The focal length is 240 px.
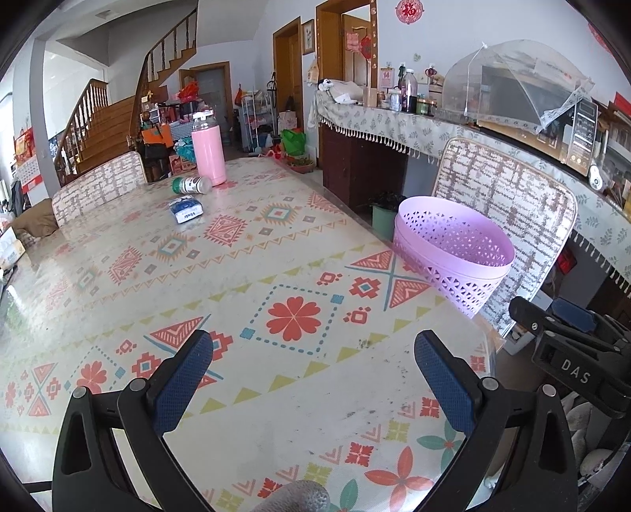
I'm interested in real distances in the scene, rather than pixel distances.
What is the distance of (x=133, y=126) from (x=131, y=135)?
0.145 meters

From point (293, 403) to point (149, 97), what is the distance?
3375mm

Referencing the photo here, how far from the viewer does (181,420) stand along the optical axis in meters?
0.146

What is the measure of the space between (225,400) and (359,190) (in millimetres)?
1634

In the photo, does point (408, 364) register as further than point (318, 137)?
No

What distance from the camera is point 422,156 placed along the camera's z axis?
0.950 m

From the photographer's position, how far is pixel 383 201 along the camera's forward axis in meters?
1.552

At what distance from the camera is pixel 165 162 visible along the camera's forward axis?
2.219 m

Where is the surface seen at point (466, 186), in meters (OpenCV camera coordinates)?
(0.407, -0.203, 0.535)

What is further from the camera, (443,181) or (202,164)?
(443,181)

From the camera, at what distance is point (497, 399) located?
0.165 feet

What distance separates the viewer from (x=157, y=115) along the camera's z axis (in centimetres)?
211.0

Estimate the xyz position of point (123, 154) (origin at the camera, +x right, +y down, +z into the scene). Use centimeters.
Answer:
(-66.8, -37.5, 58.9)

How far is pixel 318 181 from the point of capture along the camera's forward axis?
8.207 ft

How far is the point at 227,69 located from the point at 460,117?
15.395 feet

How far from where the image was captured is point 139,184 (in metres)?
0.651

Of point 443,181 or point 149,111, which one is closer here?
point 443,181
